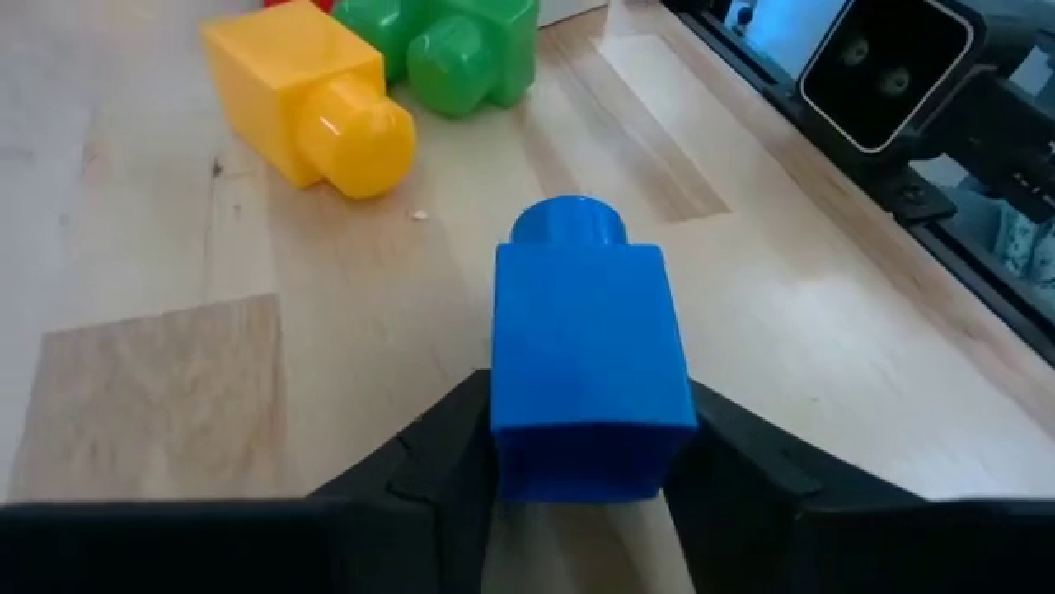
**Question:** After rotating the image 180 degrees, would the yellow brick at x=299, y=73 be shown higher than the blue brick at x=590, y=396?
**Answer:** no

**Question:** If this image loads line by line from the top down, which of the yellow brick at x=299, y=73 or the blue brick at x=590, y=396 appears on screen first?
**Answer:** the yellow brick

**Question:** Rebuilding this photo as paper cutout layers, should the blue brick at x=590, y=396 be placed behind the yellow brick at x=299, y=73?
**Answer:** no

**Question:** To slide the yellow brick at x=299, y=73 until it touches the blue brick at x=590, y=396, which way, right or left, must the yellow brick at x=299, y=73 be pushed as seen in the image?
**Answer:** right

